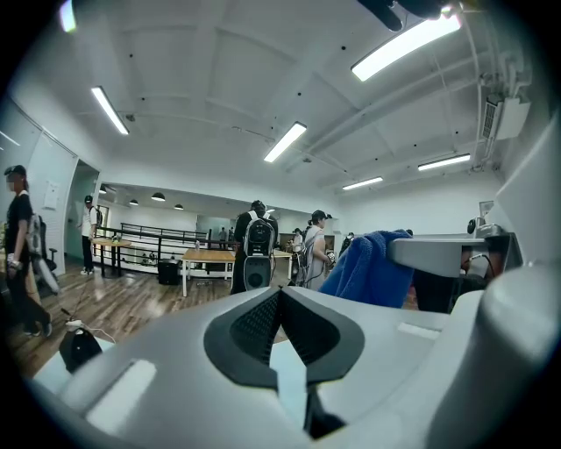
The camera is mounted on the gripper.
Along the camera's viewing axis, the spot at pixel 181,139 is 268.0 centimeters out.
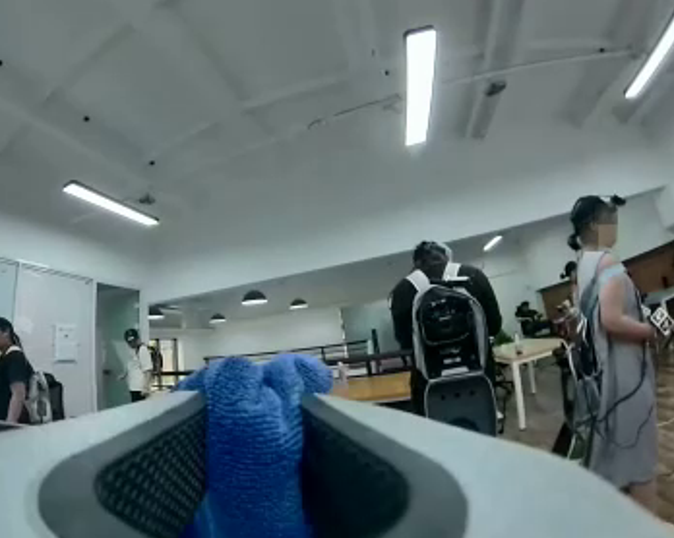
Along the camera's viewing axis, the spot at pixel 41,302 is 221.3 centimeters out.
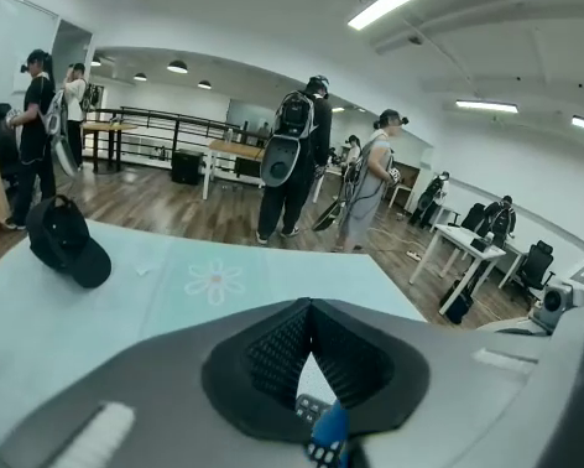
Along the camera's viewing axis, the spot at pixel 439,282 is 201.9 centimeters out.
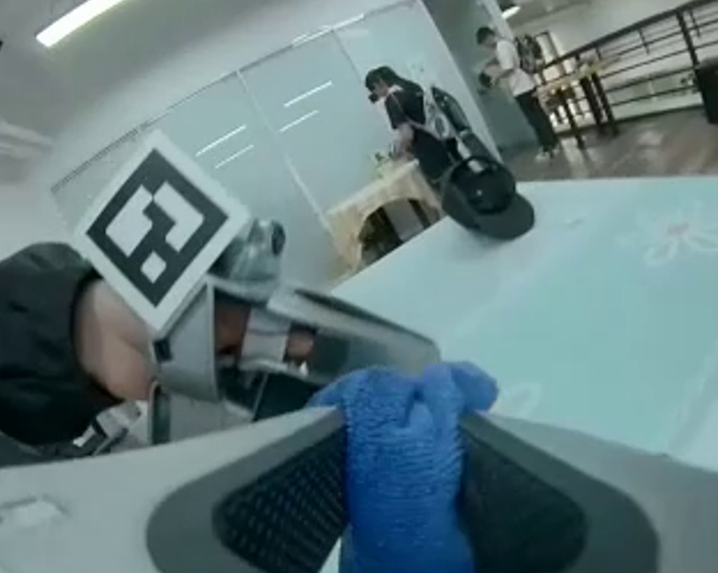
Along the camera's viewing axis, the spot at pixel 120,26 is 249.0 centimeters out.
